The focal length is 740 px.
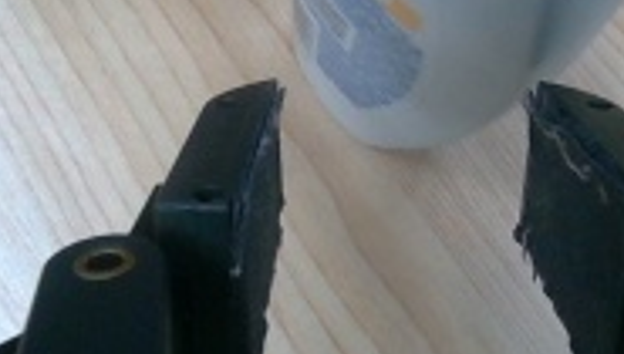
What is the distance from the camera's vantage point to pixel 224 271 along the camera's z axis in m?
0.078

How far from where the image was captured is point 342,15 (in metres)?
0.124

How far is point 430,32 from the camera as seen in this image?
11.4 cm

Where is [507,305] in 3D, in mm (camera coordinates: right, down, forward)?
(53, 35, 202)

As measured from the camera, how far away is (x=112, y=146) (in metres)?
0.203

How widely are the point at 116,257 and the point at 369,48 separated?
72mm

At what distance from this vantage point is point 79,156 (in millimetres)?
203

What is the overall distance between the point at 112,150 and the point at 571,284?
0.472ft

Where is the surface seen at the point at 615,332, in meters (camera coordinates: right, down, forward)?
(0.032, 0.016, 0.078)

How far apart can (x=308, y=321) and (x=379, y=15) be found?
0.105m

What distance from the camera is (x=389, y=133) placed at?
16.8 cm

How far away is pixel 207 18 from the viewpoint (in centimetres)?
20.8

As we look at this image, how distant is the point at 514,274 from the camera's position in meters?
0.203

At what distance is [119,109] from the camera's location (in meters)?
0.205

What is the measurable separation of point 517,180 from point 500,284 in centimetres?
2.9

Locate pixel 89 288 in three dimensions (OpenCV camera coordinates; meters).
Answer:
(-0.020, 0.010, 0.069)

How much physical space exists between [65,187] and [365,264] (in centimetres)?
8.4

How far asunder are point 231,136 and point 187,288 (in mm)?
21
